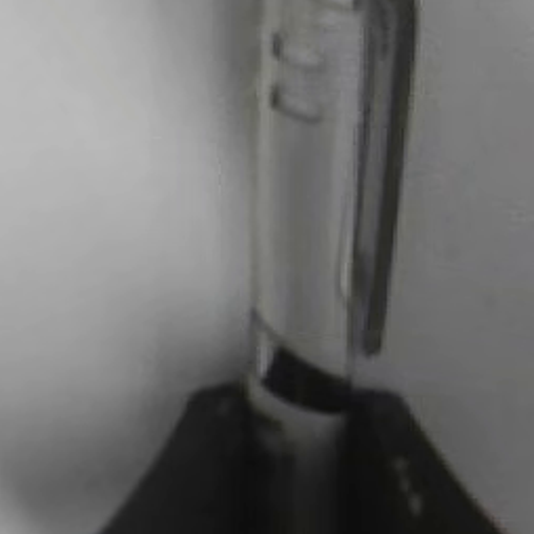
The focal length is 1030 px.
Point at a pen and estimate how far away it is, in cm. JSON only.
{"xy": [337, 34], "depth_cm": 9.6}
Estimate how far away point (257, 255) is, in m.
0.107
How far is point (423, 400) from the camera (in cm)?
11.6
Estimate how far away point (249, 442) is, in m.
0.107
